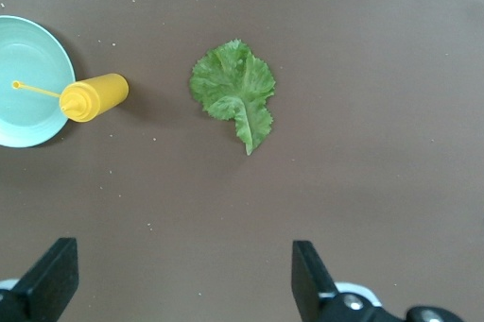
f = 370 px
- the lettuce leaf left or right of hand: right
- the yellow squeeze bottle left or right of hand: left
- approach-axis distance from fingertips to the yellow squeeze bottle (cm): 26.2
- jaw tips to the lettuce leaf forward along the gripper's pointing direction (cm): 39.0
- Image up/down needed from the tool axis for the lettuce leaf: up
